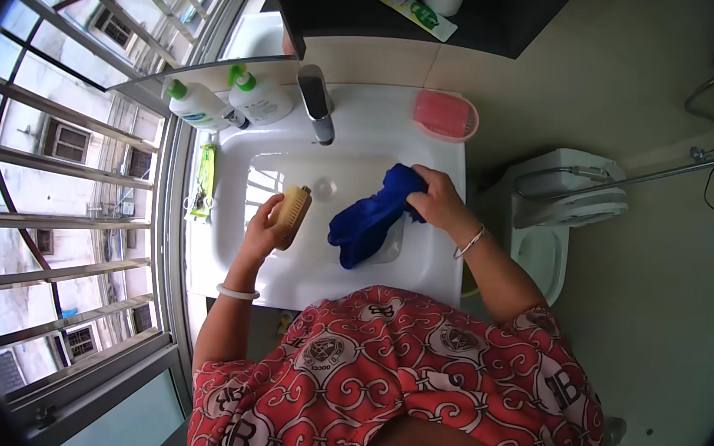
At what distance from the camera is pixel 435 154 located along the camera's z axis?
513 millimetres

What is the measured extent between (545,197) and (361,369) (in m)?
0.872

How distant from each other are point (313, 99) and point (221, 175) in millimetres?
296

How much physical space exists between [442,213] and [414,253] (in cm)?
21.7

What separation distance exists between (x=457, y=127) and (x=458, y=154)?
0.186ft

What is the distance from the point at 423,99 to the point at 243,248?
42.8cm

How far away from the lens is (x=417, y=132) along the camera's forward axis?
50.4cm

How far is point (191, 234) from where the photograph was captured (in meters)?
0.525

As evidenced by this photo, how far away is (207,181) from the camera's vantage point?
0.521 metres

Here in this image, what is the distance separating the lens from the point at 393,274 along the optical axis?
55.2 centimetres

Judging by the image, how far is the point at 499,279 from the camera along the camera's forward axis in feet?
1.139

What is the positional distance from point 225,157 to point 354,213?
1.035ft

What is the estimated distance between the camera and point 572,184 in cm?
62.6

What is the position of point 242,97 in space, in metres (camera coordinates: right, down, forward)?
(-0.210, -0.224, 0.416)

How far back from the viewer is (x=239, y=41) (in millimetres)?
515

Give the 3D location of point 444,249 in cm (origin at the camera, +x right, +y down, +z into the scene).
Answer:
(17.5, 5.5, 51.7)

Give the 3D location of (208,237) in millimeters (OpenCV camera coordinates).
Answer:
(-324, 34, 521)

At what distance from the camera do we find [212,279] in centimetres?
52.1
